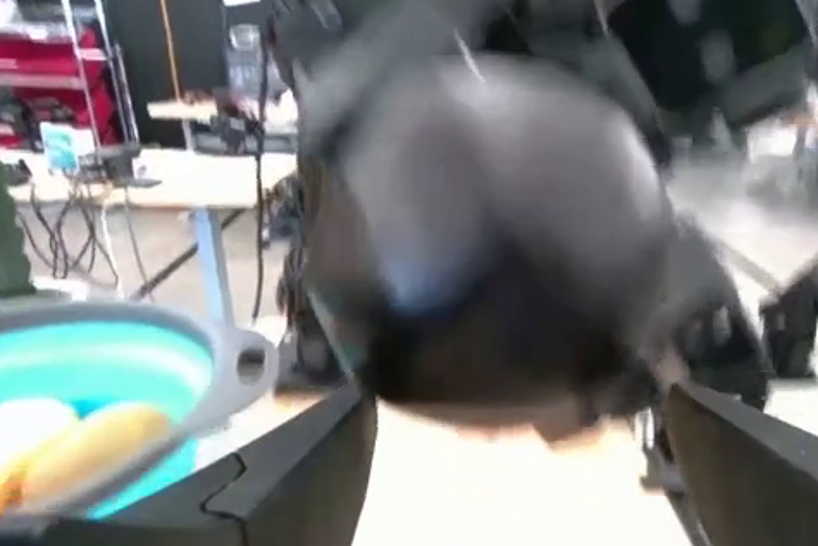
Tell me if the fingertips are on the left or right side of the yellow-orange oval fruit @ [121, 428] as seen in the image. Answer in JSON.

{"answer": "right"}

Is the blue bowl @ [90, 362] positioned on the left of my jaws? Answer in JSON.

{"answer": true}

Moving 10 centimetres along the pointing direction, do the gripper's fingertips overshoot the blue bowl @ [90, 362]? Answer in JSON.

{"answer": false}

